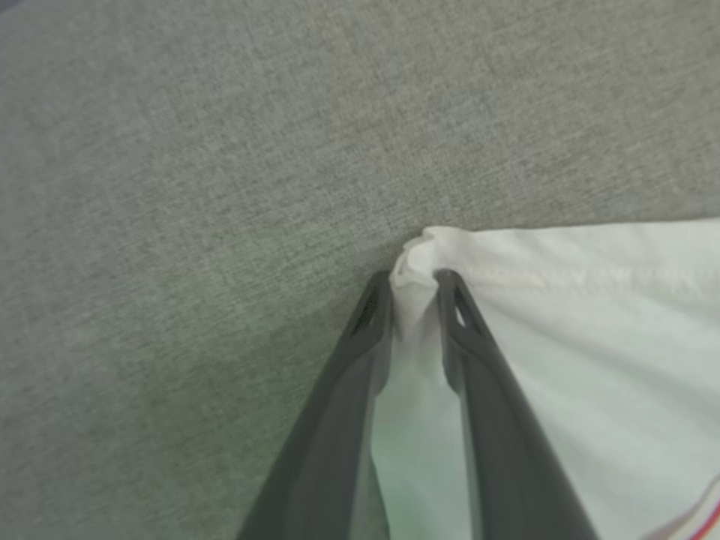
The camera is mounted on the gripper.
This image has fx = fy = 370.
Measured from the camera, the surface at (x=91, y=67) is 91 mm away.
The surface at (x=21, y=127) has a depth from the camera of 94 mm.
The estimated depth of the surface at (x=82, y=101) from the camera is 92 mm.
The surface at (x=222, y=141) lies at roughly 91 mm from the camera.
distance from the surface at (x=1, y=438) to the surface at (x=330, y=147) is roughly 119 mm
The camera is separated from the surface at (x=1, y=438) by 106 mm.
